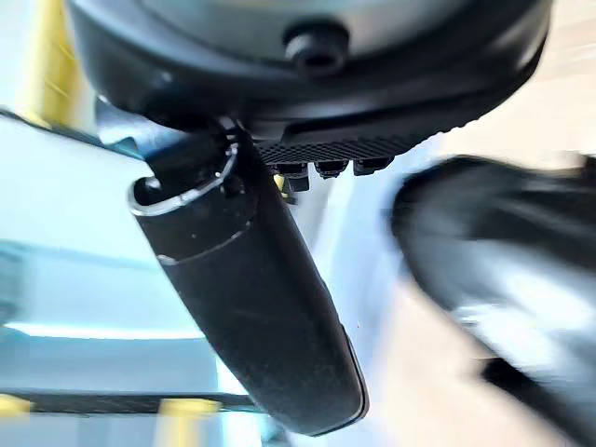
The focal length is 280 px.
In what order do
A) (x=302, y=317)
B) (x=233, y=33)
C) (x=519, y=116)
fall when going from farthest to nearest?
(x=519, y=116)
(x=302, y=317)
(x=233, y=33)

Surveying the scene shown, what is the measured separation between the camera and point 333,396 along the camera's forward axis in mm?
79

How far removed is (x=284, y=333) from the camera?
64mm

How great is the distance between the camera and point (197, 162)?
54 mm

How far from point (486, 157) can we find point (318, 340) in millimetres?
271

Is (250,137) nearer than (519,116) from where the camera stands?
Yes

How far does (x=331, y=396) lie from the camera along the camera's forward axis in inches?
3.11

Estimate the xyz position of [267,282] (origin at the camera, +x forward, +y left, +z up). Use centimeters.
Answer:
(5.9, 0.6, -1.0)

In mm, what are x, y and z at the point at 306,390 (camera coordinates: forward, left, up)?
(76, -2, -42)

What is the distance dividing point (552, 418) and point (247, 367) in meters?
0.241

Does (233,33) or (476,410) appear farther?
(476,410)

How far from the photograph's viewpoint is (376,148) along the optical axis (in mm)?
69

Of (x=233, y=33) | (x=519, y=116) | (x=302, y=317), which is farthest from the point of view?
(x=519, y=116)

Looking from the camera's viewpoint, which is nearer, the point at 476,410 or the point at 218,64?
the point at 218,64

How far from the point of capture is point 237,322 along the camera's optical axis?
0.061 m

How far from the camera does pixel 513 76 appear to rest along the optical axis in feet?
0.164

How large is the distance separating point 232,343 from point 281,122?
4.9cm

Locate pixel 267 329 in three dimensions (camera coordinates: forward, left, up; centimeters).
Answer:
(6.3, 0.7, -2.2)

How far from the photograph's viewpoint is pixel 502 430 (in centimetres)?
22.2

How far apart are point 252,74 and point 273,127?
0.012 metres

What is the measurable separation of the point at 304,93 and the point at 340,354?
2.44 inches

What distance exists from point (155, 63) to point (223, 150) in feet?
0.056

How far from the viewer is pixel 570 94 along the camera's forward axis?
209mm
